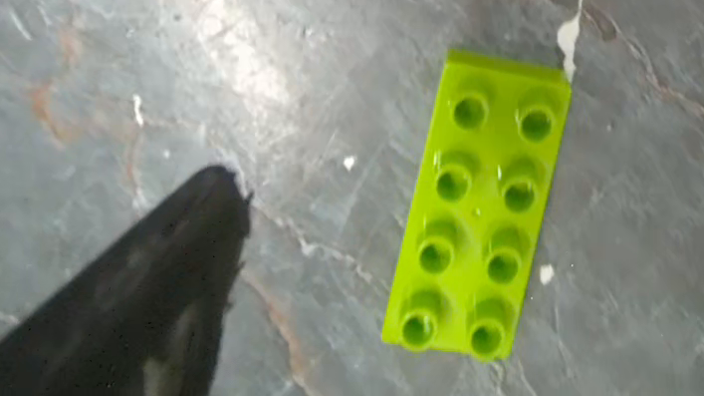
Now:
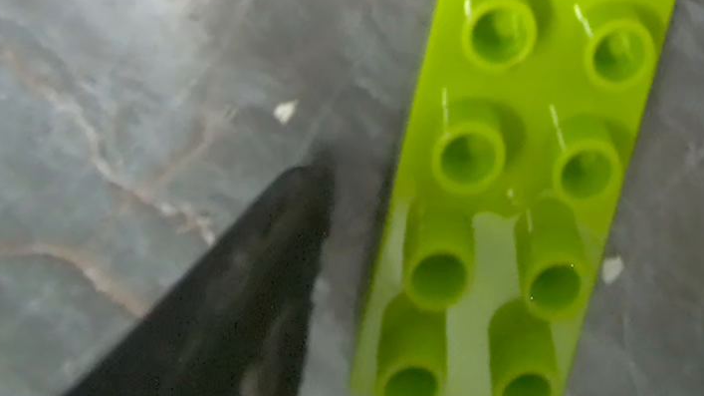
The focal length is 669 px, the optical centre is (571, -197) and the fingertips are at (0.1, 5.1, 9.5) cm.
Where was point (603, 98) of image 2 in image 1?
[528, 151]
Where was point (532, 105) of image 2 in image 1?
[487, 155]
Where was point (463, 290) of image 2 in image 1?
[447, 268]
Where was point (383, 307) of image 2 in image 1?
[402, 281]
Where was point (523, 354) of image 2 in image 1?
[482, 313]
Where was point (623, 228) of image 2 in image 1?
[551, 244]
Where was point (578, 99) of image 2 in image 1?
[513, 151]
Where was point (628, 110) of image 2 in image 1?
[545, 159]
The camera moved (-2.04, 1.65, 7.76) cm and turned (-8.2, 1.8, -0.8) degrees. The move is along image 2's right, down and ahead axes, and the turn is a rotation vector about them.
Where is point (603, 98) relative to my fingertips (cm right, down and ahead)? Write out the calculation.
Match in image 1: (528, 151)
Lens distortion: small
Without the rotation = (528, 151) rotated by (8.2, -1.8, 0.8) degrees = (506, 37)
Parallax in x = 506 - 603 = -97 px
Pixels from centre = 506 - 571 = -65 px
Depth = (focal length × move right - pixels from centre × move ahead) / parallax = (669 × (-2.04) - (-65) × 7.76) / (-97) = (-1364.76 - (-504.4)) / (-97) = -860.36 / (-97) = 8.9 cm
Right of the camera ≈ 0.4 cm
Down from the camera ≈ 3.6 cm
From the fingertips = (right, down, depth) - fingertips = (0.4, 3.6, 8.9) - (0.1, 5.1, 9.5) = (0.3, -1.5, -0.6) cm
Would closing now pinch that exact spot? maybe
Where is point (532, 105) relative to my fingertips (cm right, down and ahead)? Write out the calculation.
Match in image 1: (487, 155)
Lens distortion: small, but non-square pixels can throw off triangulation
Depth ≈ 9.0 cm
Right of the camera ≈ -0.5 cm
Down from the camera ≈ 3.8 cm
From the fingertips = (right, down, depth) - fingertips = (-0.5, 3.8, 9.0) - (0.1, 5.1, 9.5) = (-0.6, -1.3, -0.5) cm
Would closing now pinch that exact spot? maybe
